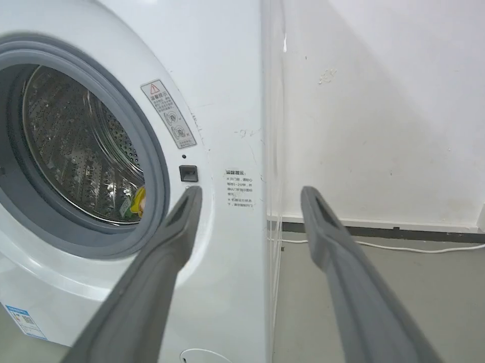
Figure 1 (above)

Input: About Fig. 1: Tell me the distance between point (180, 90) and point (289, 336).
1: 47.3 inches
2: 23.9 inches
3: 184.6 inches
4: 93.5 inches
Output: 2
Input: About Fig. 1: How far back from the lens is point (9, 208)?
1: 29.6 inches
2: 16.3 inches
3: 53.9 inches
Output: 2
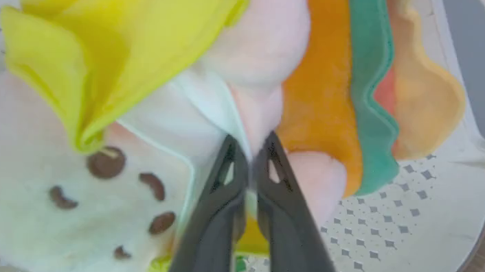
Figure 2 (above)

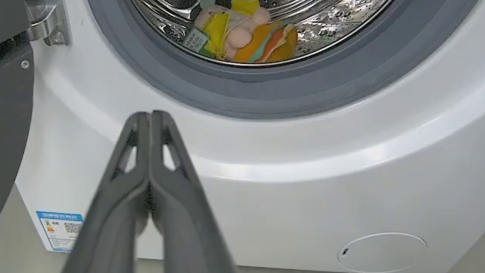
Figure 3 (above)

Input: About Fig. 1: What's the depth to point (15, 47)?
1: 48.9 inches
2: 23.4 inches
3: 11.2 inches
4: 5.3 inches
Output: 3
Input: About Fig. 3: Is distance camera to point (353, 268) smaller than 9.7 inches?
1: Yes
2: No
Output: 2
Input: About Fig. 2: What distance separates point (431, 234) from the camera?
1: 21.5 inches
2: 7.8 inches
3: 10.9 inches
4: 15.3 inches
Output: 2
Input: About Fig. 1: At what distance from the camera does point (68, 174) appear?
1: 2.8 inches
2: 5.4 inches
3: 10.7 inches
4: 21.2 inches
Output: 4
